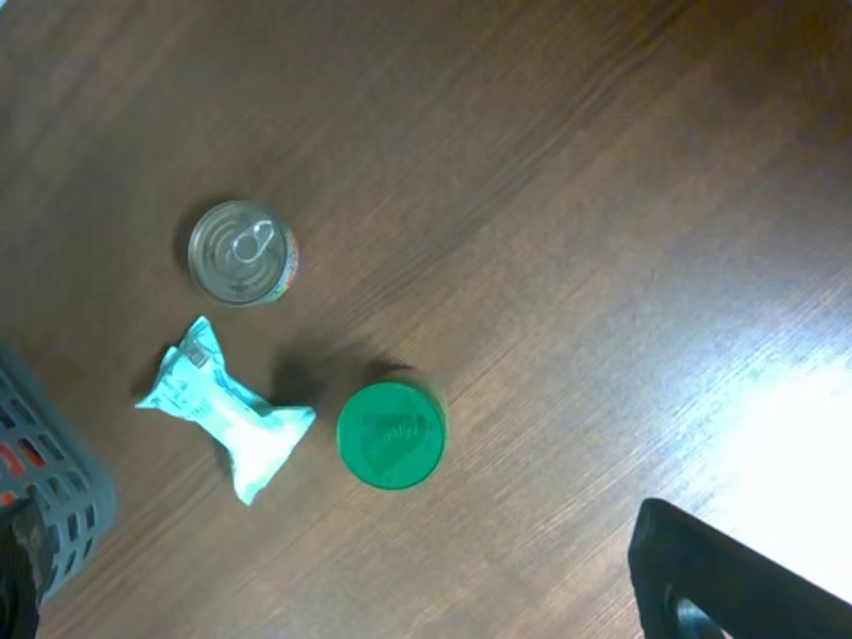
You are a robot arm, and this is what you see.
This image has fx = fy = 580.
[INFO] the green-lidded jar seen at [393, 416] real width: 2.7 inches
